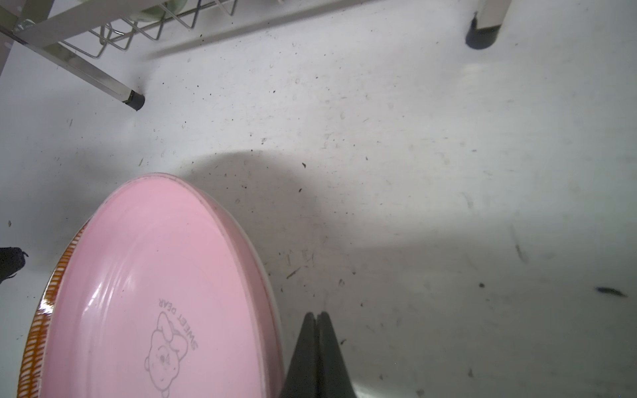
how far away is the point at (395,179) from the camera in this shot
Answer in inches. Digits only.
5

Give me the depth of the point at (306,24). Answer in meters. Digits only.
0.18

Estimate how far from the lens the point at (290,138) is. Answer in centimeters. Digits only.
16

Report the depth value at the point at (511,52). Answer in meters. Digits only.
0.13

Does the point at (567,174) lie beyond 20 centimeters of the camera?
No

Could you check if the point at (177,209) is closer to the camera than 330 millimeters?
Yes

